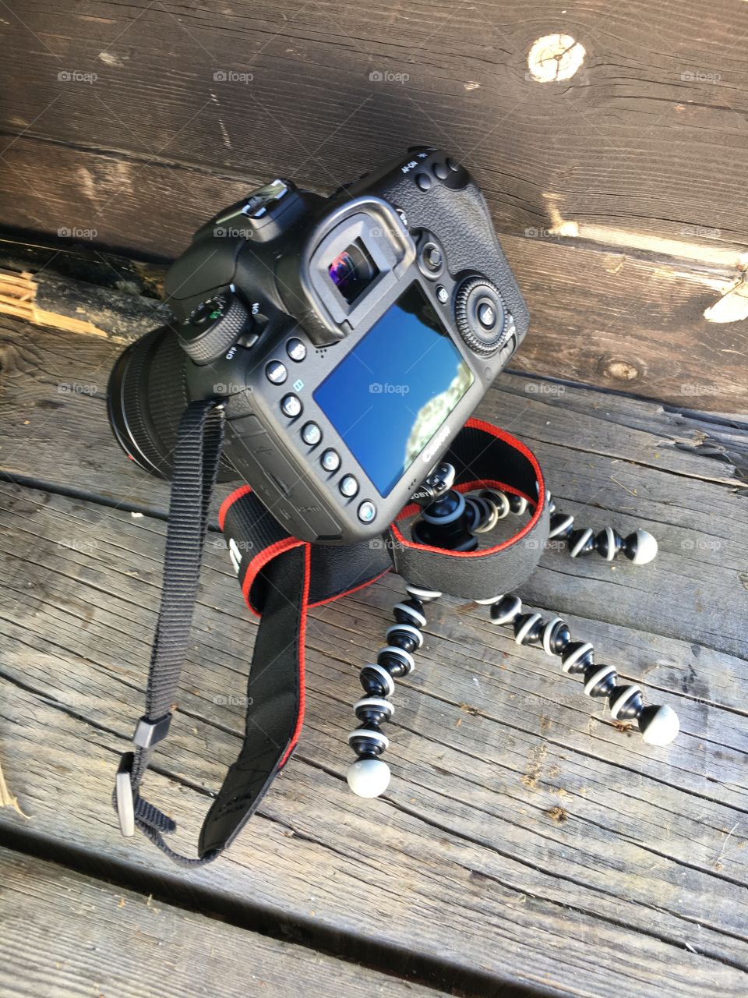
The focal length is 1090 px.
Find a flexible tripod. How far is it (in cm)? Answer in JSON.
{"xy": [506, 610], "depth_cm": 55.5}
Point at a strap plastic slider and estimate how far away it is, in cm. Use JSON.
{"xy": [125, 794], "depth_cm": 44.3}
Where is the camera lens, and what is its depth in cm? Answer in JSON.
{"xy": [150, 400], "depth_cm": 51.7}
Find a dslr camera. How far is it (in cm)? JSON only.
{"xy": [329, 341], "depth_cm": 44.6}
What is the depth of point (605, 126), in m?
0.51
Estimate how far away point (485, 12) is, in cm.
47.8
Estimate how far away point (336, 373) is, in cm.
45.3
